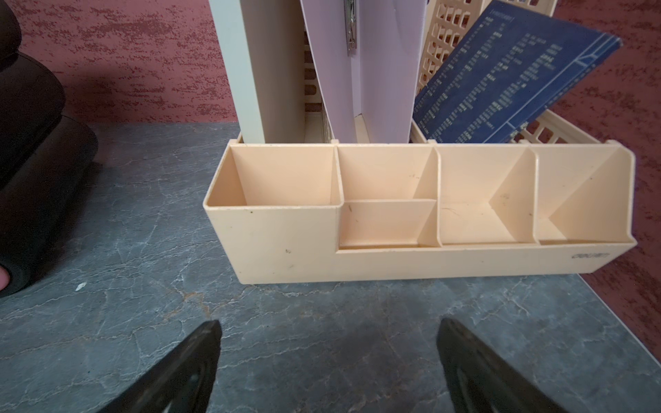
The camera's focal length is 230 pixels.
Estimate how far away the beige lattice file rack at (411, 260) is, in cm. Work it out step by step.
Physical size ~ 10.6 cm
Opposite edges: (419, 144), (419, 278)
Size in the image = 278 - 144 = 134 px
Depth = focal length * physical size / size in the image = 230 * 10.6 / 134 = 18.2 cm
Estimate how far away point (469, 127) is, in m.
0.217
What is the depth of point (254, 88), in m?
0.156
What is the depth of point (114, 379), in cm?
15.4
